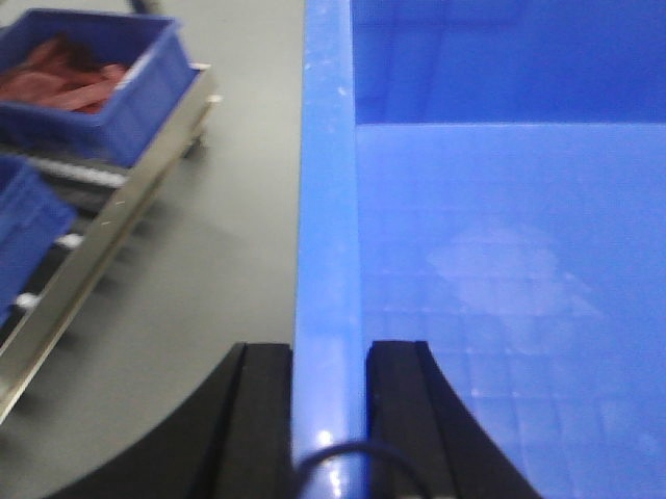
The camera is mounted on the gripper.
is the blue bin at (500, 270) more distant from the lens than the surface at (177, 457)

Yep

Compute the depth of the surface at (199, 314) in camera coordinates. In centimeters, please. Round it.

115 cm

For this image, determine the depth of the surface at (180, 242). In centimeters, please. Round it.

129 cm

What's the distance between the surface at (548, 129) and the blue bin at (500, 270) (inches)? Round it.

4 in

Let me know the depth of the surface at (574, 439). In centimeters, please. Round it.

25 cm

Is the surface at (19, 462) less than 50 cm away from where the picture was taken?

Nope

